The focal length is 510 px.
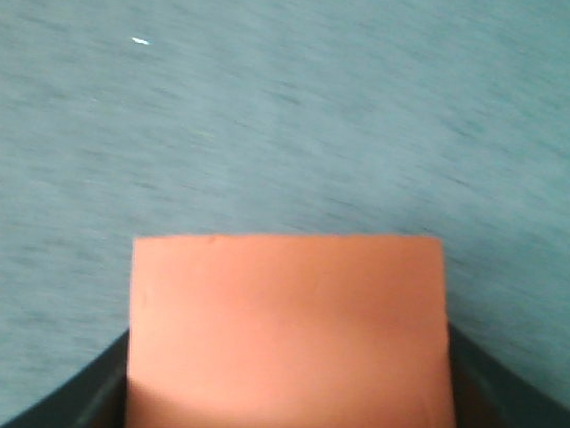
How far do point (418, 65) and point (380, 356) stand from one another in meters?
0.201

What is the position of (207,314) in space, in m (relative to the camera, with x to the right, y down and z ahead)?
(-0.013, 0.017, 0.088)

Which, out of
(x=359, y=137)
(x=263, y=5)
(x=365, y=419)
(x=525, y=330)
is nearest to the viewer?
(x=365, y=419)

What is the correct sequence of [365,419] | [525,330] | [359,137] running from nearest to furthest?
[365,419], [525,330], [359,137]

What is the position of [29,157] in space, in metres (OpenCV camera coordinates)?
(-0.116, -0.026, 0.236)

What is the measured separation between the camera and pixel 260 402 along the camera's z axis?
0.272 feet

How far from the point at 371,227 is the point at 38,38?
0.188 metres

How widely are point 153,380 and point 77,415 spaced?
0.045 ft

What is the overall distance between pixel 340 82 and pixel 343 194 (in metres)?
0.059

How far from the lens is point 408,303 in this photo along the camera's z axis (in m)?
0.088

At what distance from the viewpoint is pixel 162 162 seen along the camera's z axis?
0.236m

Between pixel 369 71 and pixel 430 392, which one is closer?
pixel 430 392

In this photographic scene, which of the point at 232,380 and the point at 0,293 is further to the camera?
the point at 0,293

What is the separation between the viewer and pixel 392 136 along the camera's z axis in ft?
0.790

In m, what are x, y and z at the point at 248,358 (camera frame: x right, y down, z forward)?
(-0.006, 0.024, 0.085)

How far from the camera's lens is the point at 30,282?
21.7cm

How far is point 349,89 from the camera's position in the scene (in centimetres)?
24.9

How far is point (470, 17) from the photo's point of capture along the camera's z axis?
0.263 m

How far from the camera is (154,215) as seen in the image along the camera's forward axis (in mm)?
227

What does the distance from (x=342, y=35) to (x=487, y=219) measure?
11.6 cm

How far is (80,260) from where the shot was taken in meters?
0.220

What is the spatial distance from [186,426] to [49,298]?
0.155 meters

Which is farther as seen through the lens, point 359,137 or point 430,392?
point 359,137
